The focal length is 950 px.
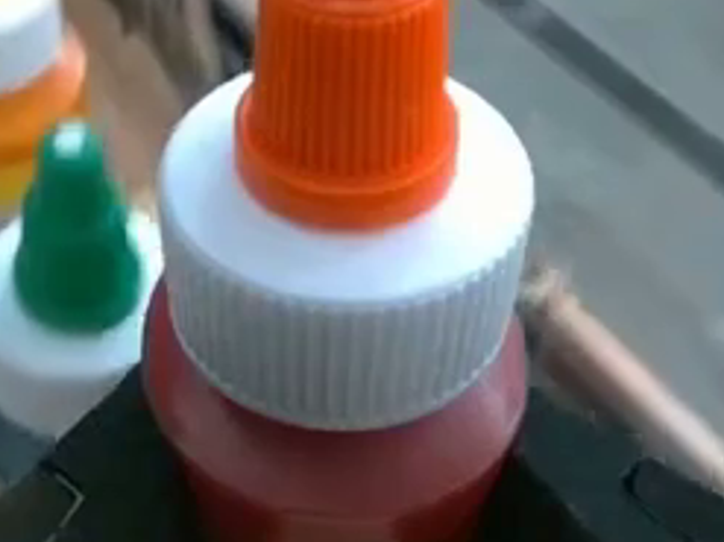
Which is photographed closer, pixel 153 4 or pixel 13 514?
pixel 13 514

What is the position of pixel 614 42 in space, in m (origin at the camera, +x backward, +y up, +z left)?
(-1.712, 0.401, -0.433)

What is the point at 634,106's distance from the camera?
1625mm

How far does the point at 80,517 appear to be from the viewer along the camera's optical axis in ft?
0.214

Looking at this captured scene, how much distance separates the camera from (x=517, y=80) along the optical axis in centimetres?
161.6

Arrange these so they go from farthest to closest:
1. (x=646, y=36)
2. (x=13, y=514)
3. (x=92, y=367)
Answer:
(x=646, y=36) > (x=92, y=367) > (x=13, y=514)

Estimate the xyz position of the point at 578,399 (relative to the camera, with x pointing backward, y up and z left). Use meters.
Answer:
(-0.224, -0.029, -0.048)

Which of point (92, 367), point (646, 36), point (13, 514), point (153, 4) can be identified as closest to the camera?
point (13, 514)

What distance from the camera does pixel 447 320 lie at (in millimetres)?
67

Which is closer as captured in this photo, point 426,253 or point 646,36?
point 426,253

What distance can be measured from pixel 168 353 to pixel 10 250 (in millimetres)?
39

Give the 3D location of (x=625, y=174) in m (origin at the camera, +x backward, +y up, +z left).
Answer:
(-1.532, 0.152, -0.401)

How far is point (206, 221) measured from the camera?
6.8cm

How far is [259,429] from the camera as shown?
0.076 meters

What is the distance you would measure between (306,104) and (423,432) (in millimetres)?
28

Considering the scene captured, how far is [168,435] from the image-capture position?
79mm

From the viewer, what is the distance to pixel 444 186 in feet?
0.226

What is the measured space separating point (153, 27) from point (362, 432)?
0.223 m

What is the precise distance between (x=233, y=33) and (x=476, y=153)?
0.681 ft

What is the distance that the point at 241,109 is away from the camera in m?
0.069

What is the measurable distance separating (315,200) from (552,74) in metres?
1.638

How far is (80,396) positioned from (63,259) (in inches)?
0.69

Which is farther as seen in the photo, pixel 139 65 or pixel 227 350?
pixel 139 65
